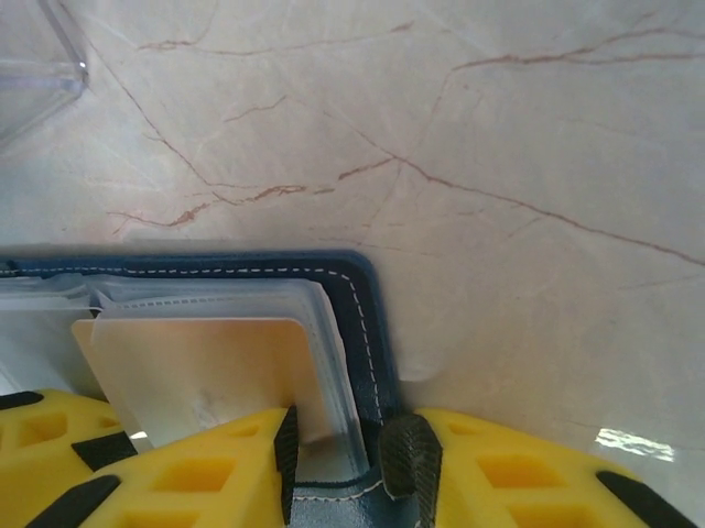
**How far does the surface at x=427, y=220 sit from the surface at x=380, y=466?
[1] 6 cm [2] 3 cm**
[1]

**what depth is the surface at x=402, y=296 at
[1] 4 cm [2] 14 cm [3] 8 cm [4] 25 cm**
[3]

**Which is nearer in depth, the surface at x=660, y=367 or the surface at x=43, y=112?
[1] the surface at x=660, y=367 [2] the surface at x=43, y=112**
[1]

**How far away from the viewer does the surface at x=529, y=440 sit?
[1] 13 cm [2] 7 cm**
[2]

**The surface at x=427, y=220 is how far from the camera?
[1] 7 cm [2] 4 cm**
[1]

